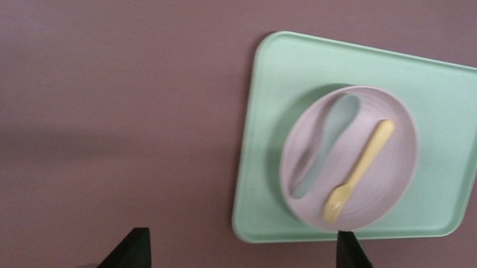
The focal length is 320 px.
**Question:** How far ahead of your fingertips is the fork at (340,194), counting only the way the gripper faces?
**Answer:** 9.8 in.

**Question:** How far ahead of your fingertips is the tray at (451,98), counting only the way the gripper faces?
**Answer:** 11.7 in.

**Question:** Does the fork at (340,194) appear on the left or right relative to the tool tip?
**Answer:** Right.

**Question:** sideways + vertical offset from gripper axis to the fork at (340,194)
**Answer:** Right 4.3 in, down 1.9 in.

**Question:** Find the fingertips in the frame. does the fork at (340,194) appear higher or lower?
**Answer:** Higher.

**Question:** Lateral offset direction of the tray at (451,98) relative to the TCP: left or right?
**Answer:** Right.

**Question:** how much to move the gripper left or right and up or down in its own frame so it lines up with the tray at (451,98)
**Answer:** Right 11.0 in, up 3.1 in.

